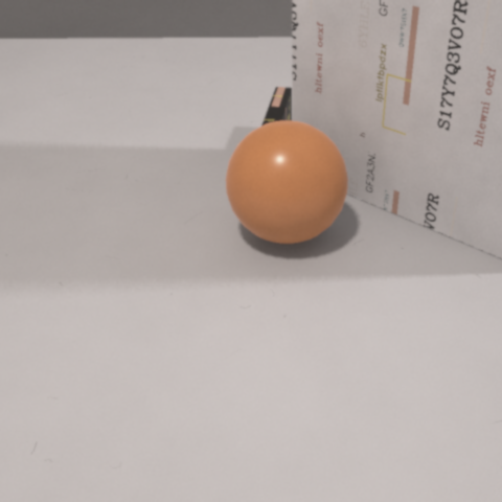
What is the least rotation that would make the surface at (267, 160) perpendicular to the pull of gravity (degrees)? Approximately 43°.
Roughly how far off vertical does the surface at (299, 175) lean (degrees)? Approximately 36°.
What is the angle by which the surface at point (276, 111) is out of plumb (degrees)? Approximately 89°.
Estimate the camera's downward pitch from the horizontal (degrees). Approximately 35°.
